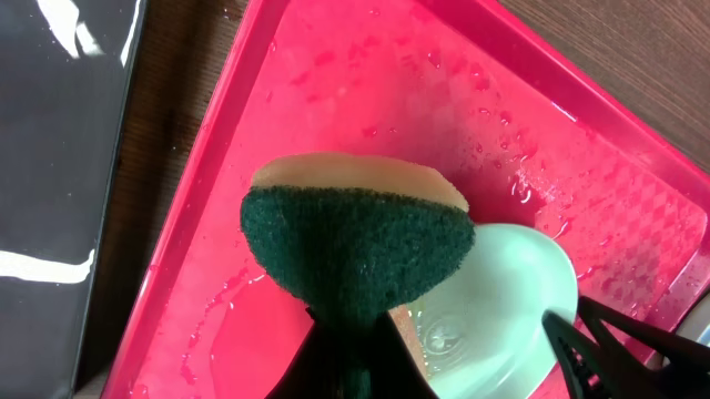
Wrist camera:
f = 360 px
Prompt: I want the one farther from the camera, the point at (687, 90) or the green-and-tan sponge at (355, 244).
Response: the point at (687, 90)

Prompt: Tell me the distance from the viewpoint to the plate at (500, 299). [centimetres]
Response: 24.2 centimetres

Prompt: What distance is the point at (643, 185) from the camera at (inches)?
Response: 10.0 inches

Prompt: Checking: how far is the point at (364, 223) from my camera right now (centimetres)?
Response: 7.3 centimetres

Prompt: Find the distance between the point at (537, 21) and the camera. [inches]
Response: 7.4 inches

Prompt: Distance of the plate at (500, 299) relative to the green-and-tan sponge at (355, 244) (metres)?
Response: 0.203 metres

